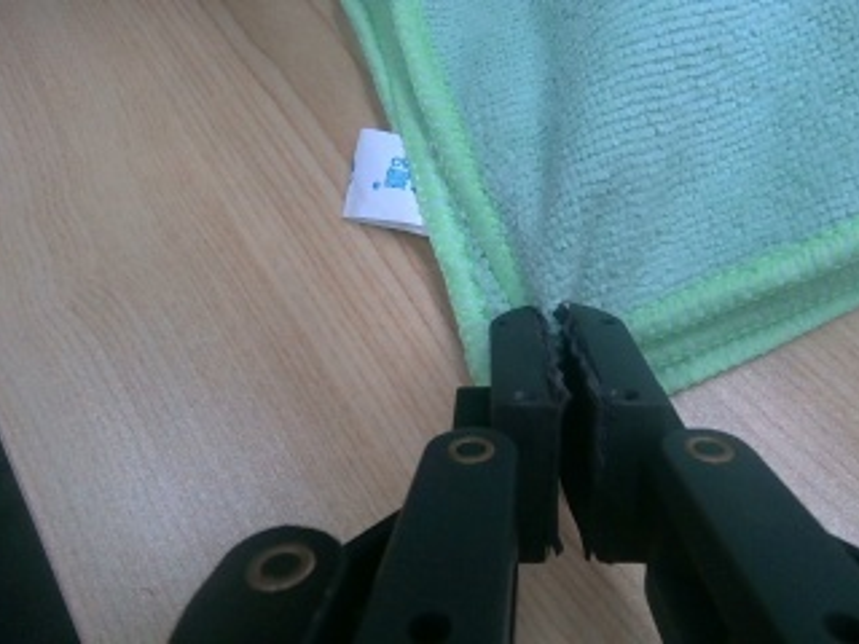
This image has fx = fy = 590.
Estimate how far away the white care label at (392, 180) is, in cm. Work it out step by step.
Real span: about 1.9 cm
Edge pixels: (383, 227), (400, 140)
Span in pixels = sqrt((400 - 383)^2 + (227 - 140)^2) = 89 px
Distance from the camera = focal length * real span / span in pixels = 590 * 1.9 / 89 = 12.6 cm
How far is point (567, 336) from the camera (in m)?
0.086
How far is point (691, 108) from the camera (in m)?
0.093
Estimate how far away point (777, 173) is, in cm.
9.2
